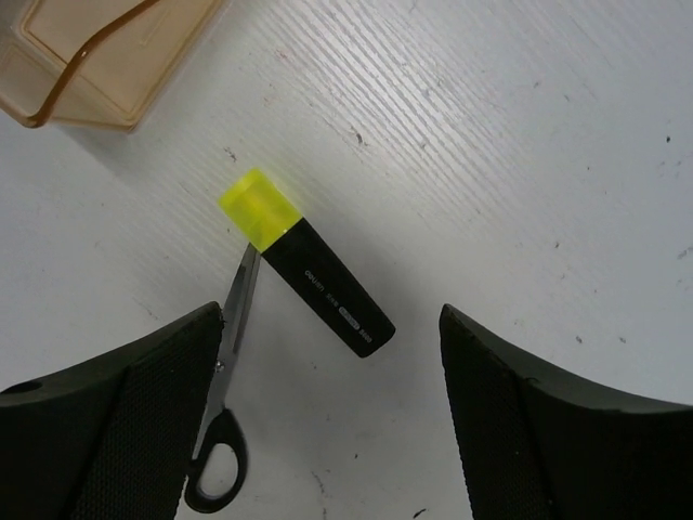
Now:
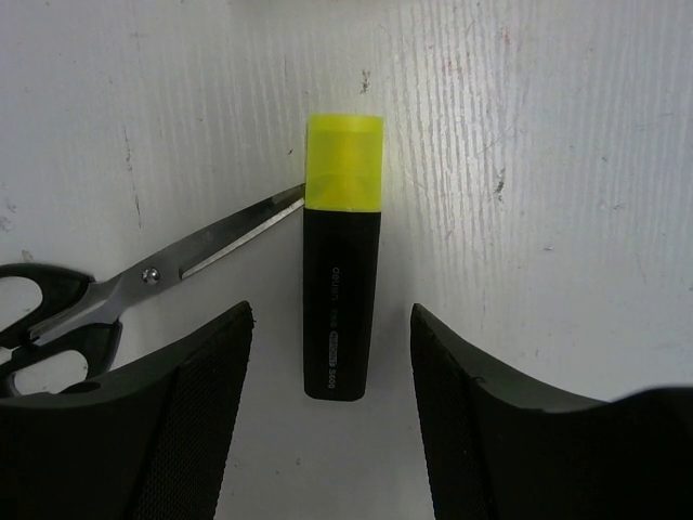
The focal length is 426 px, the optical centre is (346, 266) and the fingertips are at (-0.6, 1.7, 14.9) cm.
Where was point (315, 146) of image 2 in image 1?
[235, 214]
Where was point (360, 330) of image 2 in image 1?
[355, 294]
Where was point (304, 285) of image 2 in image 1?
[301, 296]
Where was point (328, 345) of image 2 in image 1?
[344, 318]
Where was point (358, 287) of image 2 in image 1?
[331, 271]
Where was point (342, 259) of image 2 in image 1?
[305, 263]
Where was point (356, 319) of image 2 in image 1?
[347, 289]
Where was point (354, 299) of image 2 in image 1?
[335, 279]
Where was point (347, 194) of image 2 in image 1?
[274, 224]
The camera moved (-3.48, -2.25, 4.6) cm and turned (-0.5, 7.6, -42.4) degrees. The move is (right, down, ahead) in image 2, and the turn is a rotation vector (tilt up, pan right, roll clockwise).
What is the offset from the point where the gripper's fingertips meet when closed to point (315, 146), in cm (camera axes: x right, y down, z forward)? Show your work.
Same point in image 1: (235, 214)
Lens distortion: small
Without the rotation = (235, 214) rotated by (0.5, -7.6, 42.4) degrees = (246, 125)
Parallax in x = 246 - 315 = -69 px
Pixels from centre = 246 - 346 = -100 px
Depth = (focal length * move right - pixels from centre * move ahead) / parallax = (426 * (-3.48) - (-100) * 4.6) / (-69) = (-1482.48 - (-460)) / (-69) = -1022.48 / (-69) = 14.8 cm
Right of the camera = (x - centre x) * depth / focal length = (315 - 346) * 14.8 / 426 = -1.1 cm
Down from the camera = (y - centre y) * depth / focal length = (146 - 266) * 14.8 / 426 = -4.2 cm
From the fingertips = (right, down, depth) - fingertips = (-1.1, -4.2, 14.8) - (-0.6, 1.7, 14.9) = (-0.5, -5.9, -0.1) cm
Is that point where the fingertips would close? no
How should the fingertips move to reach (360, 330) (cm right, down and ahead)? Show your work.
Same point in image 1: (355, 294)
Lens distortion: small
Without the rotation = (355, 294) rotated by (0.5, -7.6, 42.4) degrees = (283, 269)
Parallax in x = 283 - 360 = -77 px
Pixels from centre = 283 - 346 = -63 px
Depth = (focal length * move right - pixels from centre * move ahead) / parallax = (426 * (-3.48) - (-63) * 4.6) / (-77) = (-1482.48 - (-289.8)) / (-77) = -1192.68 / (-77) = 15.5 cm
Right of the camera = (x - centre x) * depth / focal length = (360 - 346) * 15.5 / 426 = 0.5 cm
Down from the camera = (y - centre y) * depth / focal length = (330 - 266) * 15.5 / 426 = 2.3 cm
From the fingertips = (right, down, depth) - fingertips = (0.5, 2.3, 15.5) - (-0.6, 1.7, 14.9) = (1.1, 0.6, 0.6) cm
Is that point where the fingertips would close? yes
